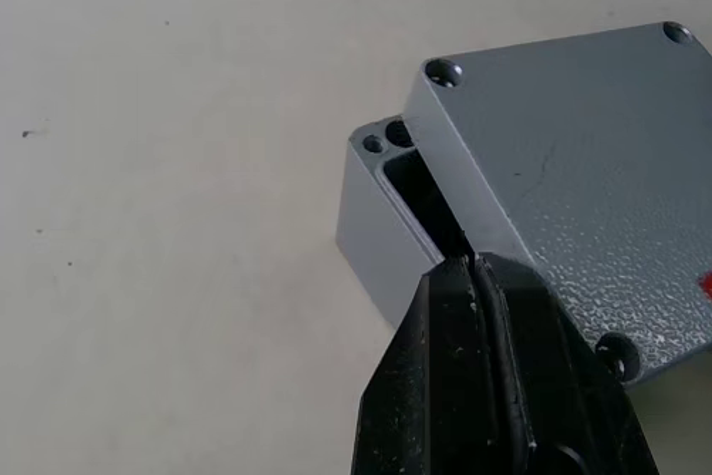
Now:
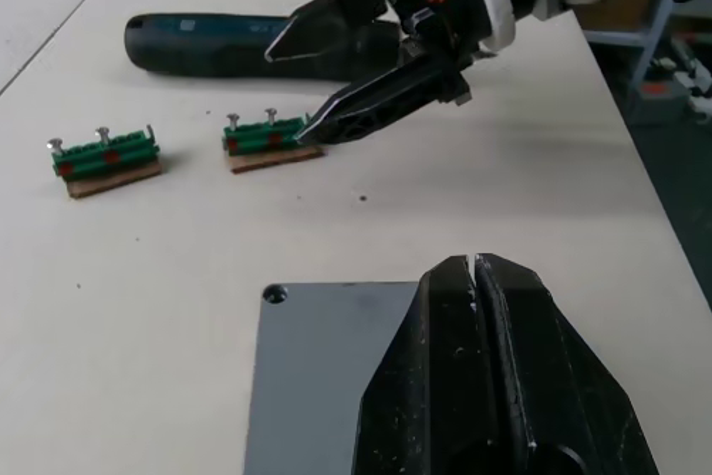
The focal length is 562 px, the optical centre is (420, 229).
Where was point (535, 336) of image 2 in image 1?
on the gripper
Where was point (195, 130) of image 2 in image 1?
out of view
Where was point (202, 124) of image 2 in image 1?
out of view
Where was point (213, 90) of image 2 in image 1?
out of view
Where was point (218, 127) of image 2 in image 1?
out of view
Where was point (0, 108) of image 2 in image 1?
out of view
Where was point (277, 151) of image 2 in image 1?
out of view
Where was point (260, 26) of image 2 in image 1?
out of view
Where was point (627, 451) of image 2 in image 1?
on the gripper
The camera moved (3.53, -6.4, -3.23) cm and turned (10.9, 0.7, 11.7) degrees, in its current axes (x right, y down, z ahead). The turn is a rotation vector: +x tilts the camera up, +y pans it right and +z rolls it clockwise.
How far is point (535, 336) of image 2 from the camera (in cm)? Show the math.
In image 1: it moves with the camera, so can't triangulate
Depth ≈ 7.0 cm
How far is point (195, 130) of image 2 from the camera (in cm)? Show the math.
In image 1: out of view, so can't triangulate
Depth ≈ 31.9 cm
